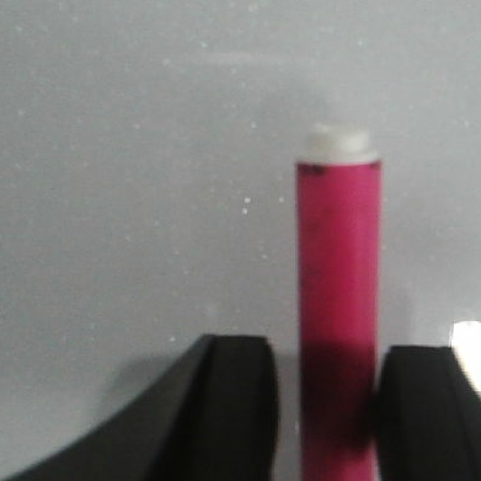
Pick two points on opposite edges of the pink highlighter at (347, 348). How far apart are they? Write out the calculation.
Actual span ≈ 1.3 cm
Opposite edges: (300, 348), (375, 348)
Apparent span = 375 - 300 = 75 px
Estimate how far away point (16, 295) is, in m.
0.12
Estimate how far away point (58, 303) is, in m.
0.12
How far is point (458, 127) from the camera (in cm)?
11.8
